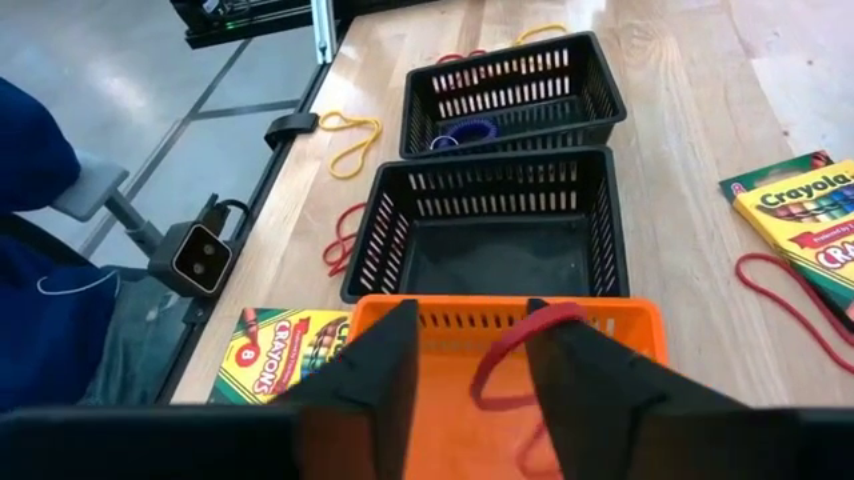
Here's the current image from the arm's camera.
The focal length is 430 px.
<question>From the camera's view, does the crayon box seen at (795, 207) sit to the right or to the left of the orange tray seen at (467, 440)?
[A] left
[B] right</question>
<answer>B</answer>
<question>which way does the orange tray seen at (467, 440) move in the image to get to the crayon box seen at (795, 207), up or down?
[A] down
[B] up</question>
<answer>B</answer>
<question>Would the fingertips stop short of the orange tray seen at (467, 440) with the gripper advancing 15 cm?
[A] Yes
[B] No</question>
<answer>B</answer>
